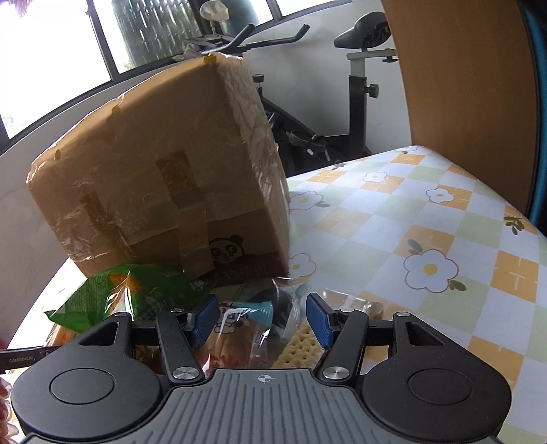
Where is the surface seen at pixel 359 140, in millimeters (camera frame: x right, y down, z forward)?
(383, -387, 909)

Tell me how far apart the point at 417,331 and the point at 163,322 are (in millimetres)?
90

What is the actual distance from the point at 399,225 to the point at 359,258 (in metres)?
0.07

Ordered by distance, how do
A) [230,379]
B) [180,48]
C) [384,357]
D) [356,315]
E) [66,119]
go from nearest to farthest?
[230,379]
[356,315]
[384,357]
[66,119]
[180,48]

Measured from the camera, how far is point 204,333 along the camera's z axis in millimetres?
98

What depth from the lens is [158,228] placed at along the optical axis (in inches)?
9.39

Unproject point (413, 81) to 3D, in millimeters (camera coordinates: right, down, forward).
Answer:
(317, -330, 392)

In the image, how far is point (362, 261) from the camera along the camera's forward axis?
256 mm

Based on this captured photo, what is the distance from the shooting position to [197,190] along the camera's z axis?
0.22 m

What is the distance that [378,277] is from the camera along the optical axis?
9.09 inches

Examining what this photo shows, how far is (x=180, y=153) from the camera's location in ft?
0.64

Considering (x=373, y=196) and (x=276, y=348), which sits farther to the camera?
(x=373, y=196)

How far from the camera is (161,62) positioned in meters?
1.20

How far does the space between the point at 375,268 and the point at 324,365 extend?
20.5 centimetres

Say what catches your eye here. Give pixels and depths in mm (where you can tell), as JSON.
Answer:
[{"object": "cracker pack", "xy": [301, 345]}, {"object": "exercise bike", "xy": [356, 85], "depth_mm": 756}]

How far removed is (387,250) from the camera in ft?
0.83

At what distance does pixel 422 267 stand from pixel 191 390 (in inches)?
9.53

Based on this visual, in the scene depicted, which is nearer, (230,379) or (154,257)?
(230,379)
